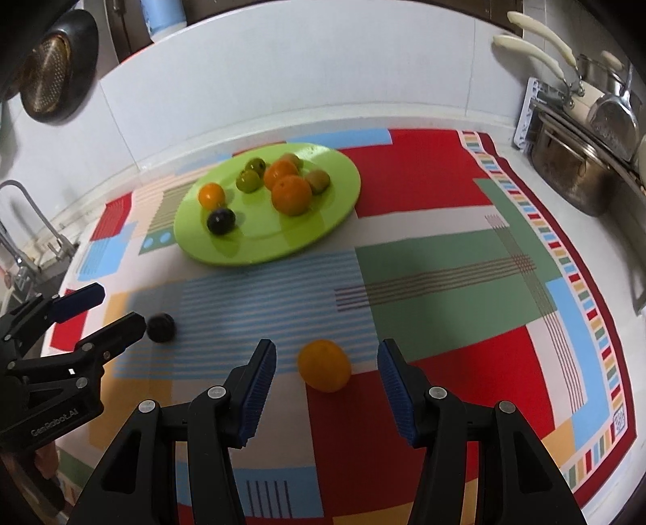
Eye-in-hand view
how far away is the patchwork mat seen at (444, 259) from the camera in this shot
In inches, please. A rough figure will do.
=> About 8 in from the camera.
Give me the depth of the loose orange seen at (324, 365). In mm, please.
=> That's 140 mm.
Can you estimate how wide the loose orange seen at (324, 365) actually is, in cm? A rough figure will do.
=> I'd say 3 cm.
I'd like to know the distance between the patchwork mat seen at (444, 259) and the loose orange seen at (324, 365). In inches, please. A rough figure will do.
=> It's about 6 in.
